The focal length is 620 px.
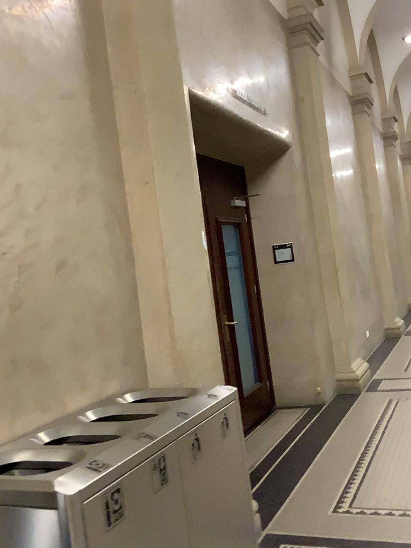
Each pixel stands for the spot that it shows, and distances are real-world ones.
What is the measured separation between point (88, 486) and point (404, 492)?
2.82 meters

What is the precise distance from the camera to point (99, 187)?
2937 mm

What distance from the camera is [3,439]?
216 cm

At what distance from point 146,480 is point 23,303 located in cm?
85

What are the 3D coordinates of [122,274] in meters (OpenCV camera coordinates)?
(-0.41, 0.00, 3.04)

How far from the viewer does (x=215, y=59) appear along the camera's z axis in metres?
4.69

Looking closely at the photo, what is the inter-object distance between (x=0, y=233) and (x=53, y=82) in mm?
815

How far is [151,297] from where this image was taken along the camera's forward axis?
313 centimetres

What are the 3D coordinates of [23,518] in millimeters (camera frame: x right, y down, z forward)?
(-470, 630, 1613)

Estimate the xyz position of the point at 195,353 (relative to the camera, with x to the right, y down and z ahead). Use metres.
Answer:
(-0.05, 0.41, 3.22)

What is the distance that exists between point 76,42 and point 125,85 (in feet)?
1.07

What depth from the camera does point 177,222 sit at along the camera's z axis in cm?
331

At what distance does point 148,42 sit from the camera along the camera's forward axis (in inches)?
124

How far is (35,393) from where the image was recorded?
236 centimetres

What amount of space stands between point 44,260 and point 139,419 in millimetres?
754

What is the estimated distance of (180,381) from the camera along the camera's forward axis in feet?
10.3

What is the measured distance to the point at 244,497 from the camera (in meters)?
2.55

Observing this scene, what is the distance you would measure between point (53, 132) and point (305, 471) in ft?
9.91
